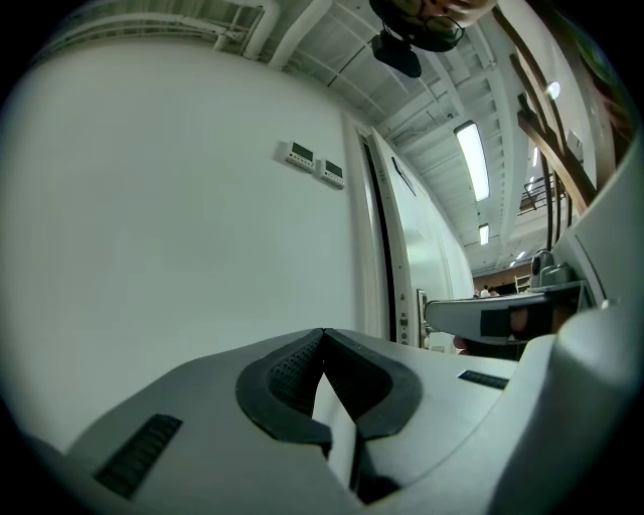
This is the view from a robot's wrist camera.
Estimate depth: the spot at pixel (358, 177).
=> The camera is 52.5 cm from the spot at pixel (358, 177).
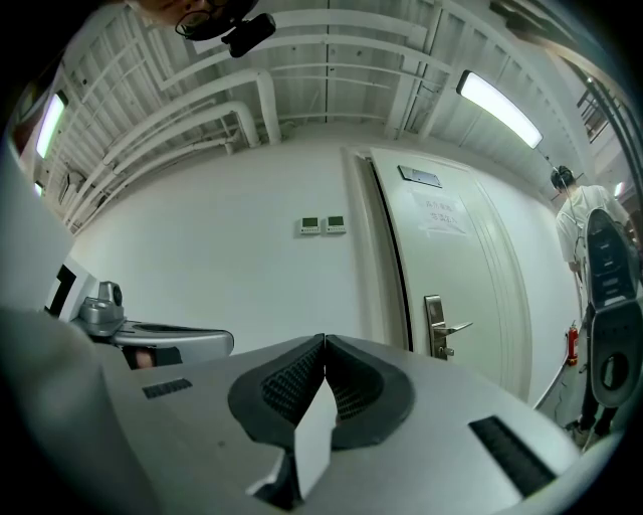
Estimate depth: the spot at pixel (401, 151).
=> The camera is 92.9 cm from the spot at pixel (401, 151).
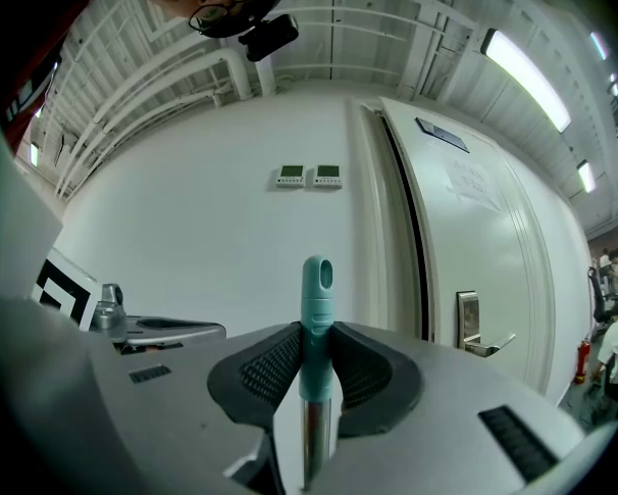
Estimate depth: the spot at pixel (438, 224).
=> The camera is 30.8 cm from the spot at pixel (438, 224).
